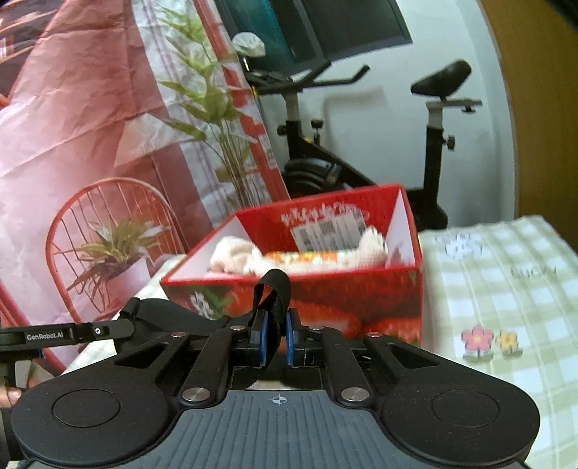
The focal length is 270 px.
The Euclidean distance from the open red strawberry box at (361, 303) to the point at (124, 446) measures 0.221 meters.
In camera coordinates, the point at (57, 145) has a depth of 0.476 meters.
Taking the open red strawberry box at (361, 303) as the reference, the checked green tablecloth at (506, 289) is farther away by 0.037 meters.
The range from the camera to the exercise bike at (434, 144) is 0.751 meters.
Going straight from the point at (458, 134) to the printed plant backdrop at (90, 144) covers 1.331 meters.
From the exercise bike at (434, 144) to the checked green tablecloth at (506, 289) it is 0.678 meters.
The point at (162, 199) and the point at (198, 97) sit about 0.378 meters from each other.
